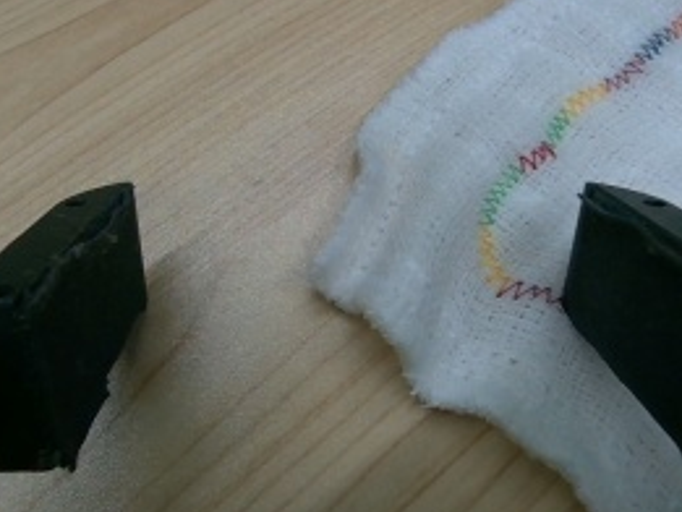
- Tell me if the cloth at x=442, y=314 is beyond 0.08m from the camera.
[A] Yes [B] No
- A
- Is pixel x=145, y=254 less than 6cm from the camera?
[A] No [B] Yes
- A
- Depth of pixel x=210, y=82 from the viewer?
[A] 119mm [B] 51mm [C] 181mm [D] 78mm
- A
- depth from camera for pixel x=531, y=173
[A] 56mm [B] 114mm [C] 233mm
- B
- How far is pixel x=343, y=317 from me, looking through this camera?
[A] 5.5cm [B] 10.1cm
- B
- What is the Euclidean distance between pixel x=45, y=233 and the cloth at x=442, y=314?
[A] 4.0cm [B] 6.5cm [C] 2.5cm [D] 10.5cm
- B
